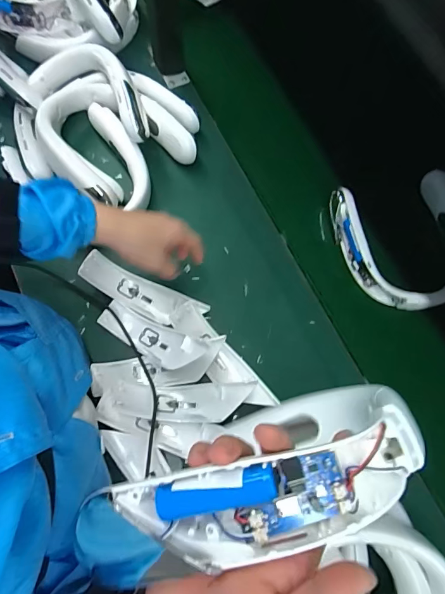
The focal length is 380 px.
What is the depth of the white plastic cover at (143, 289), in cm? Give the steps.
Opposite edges: (85, 257), (203, 315)
Real size ≈ 18.4 cm
Apparent size = √((203 - 85)² + (315 - 257)²) = 131 px
Depth = focal length · real size / apparent size = 380 · 18.4 / 131 = 53.4 cm
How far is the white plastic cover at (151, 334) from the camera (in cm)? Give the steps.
Opposite edges: (97, 320), (201, 356)
Real size ≈ 14.7 cm
Apparent size = √((201 - 97)² + (356 - 320)²) = 110 px
Depth = focal length · real size / apparent size = 380 · 14.7 / 110 = 50.8 cm
